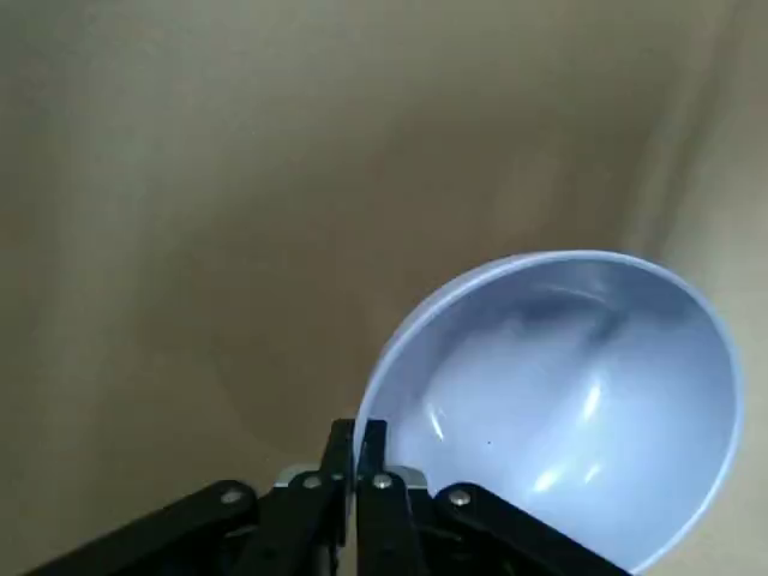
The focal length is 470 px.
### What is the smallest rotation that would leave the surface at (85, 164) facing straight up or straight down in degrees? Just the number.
0

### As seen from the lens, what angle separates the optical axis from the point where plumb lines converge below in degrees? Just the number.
15

